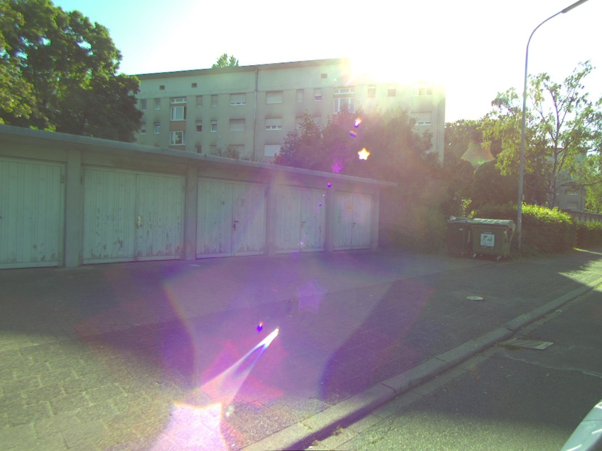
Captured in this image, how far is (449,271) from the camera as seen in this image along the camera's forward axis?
9.88m

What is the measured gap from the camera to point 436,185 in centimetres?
1913

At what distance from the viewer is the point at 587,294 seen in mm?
8100

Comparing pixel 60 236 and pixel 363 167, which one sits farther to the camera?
pixel 363 167

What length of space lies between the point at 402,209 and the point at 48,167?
1272 cm

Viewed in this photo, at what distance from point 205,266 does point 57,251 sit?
3.25m

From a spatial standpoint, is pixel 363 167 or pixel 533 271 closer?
pixel 533 271

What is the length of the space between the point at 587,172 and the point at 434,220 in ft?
99.2

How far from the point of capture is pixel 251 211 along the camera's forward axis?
1196cm

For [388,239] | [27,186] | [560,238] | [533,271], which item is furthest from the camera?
[560,238]

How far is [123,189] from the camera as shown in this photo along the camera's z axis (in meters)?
9.41

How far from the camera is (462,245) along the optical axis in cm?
1335

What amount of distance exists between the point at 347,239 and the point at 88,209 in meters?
9.30

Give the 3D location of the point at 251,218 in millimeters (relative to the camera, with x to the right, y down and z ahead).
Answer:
(-1573, -224, 11980)

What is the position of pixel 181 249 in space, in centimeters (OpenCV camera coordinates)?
(-331, 64, 1046)

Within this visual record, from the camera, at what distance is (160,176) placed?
392 inches

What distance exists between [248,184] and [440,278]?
6.32 m

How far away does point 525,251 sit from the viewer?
14.3 meters

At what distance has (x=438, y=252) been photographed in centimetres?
1508

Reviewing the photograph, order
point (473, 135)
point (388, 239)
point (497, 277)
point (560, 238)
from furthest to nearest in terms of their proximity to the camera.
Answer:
1. point (473, 135)
2. point (560, 238)
3. point (388, 239)
4. point (497, 277)

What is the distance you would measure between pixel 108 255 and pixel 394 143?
38.2 ft

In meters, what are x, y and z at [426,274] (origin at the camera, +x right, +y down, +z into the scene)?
(3.10, 1.17, 9.19)

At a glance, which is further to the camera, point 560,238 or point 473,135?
point 473,135
